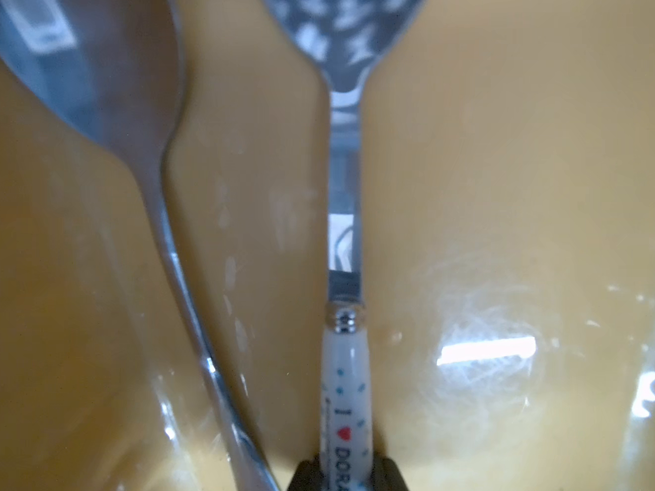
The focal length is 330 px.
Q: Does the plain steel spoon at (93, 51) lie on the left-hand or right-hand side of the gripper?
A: left
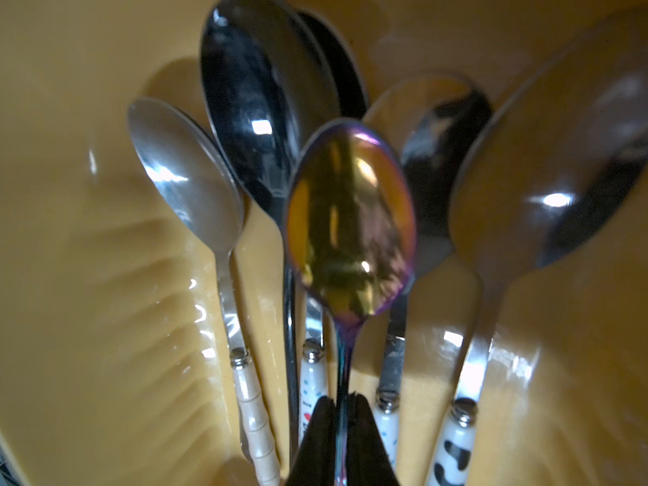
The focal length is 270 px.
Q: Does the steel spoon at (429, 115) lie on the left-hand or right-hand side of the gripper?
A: right
